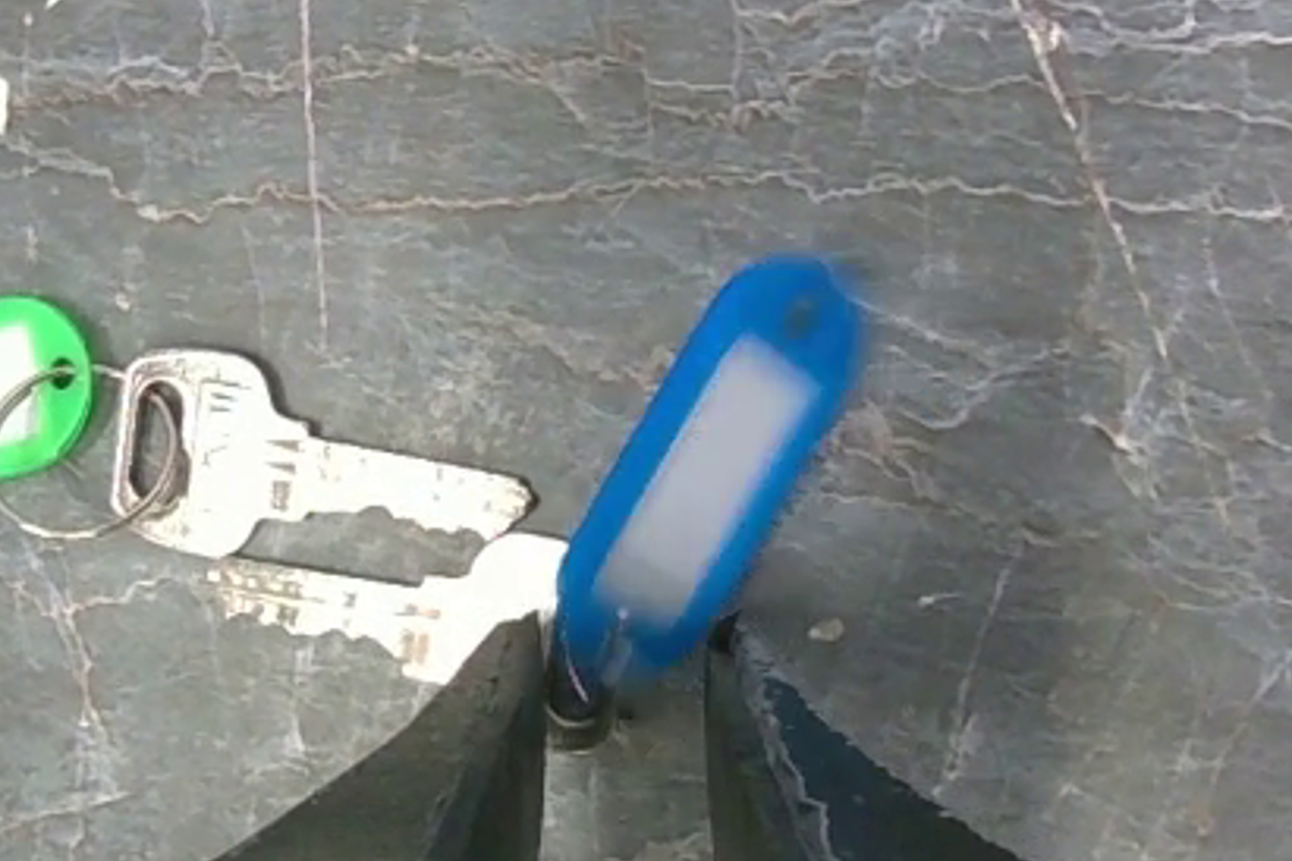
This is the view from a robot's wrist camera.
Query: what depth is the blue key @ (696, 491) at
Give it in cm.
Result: 13.8 cm
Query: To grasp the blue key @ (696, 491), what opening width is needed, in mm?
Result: 18 mm
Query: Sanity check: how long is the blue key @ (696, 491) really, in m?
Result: 0.059 m
